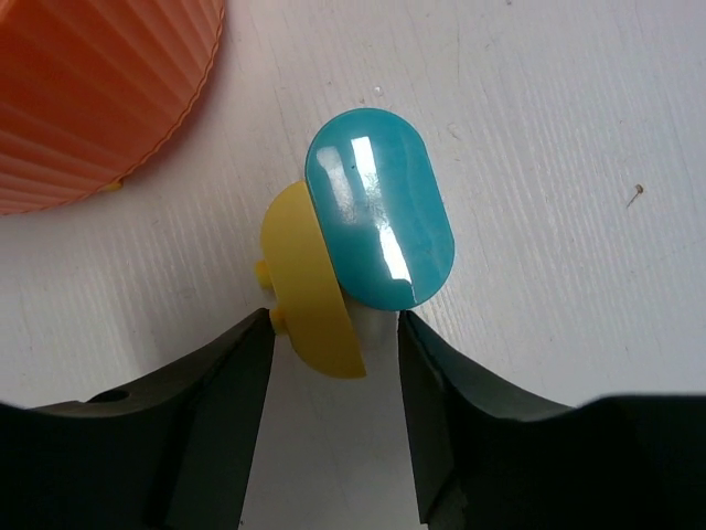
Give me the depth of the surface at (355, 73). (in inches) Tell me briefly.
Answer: Close to 6.3 inches.
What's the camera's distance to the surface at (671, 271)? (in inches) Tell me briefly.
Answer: It's roughly 6.7 inches from the lens.
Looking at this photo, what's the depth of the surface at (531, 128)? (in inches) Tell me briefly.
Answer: 6.5 inches or so.
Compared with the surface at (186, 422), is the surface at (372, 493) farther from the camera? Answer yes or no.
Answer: yes
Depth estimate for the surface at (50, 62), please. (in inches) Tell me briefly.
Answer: About 3.1 inches.
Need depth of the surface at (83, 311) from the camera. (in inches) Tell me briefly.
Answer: Somewhere near 6.2 inches.
